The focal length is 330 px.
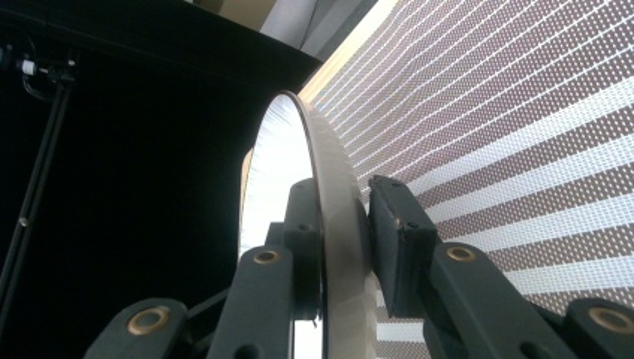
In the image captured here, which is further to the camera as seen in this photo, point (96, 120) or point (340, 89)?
point (96, 120)

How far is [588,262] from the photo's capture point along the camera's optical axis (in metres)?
0.14

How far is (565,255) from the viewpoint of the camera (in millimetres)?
143

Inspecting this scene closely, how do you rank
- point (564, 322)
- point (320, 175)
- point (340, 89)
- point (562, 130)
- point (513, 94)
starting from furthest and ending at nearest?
point (340, 89) > point (513, 94) > point (562, 130) > point (320, 175) > point (564, 322)

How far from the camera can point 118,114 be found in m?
1.18

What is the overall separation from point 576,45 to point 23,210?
1.28 meters

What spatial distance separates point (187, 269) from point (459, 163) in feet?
3.83

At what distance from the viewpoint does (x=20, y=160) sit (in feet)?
3.28

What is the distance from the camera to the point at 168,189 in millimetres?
1201

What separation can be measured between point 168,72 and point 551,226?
1.28m

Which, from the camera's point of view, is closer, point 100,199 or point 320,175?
point 320,175

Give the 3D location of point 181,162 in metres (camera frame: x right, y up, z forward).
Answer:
(-0.520, 0.065, 1.252)

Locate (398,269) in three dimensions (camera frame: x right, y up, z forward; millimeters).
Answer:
(19, -21, 73)

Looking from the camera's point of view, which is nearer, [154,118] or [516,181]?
[516,181]

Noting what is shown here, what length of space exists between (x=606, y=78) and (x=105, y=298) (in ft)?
4.09

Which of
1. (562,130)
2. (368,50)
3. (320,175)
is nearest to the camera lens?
(320,175)

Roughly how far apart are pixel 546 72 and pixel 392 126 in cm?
11.0

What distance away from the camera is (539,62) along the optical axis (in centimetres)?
16.5

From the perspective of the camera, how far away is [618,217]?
5.12 inches

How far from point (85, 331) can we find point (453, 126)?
3.906 feet

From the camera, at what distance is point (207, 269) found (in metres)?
1.21

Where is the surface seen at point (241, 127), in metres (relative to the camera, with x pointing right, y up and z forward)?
(-0.318, 0.218, 1.381)

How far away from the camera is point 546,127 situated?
0.518 ft
